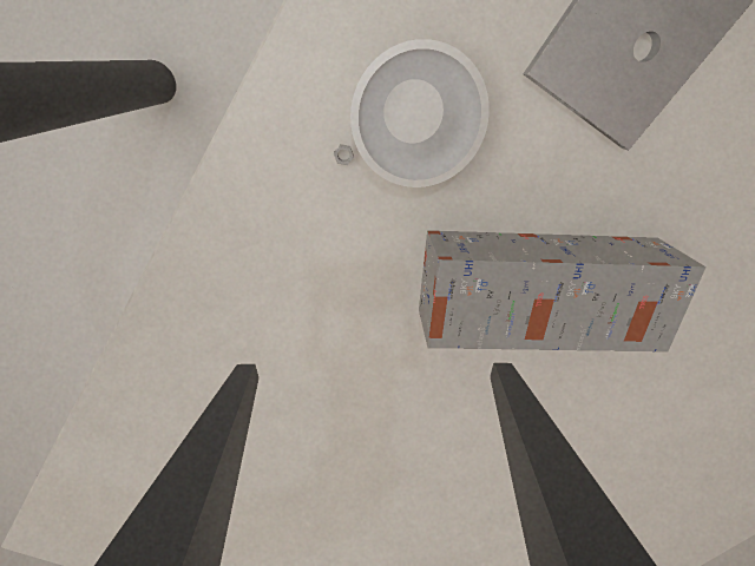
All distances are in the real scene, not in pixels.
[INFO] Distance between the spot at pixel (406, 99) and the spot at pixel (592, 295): 194 millimetres
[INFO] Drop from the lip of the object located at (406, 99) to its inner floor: 36 millimetres
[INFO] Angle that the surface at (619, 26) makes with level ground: 0°
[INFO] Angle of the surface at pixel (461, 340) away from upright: 90°
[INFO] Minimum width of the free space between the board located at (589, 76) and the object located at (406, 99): 41 millimetres
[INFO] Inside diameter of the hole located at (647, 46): 18 millimetres
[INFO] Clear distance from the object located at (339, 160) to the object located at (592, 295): 82 millimetres
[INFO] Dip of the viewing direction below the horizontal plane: 62°
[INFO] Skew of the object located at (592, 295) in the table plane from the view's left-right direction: 3°
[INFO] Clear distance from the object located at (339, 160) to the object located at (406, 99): 17 millimetres
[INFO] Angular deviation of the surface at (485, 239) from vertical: 0°
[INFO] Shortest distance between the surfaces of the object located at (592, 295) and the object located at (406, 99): 47 millimetres
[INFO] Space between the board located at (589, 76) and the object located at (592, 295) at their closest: 70 millimetres
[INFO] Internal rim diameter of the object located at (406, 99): 77 millimetres
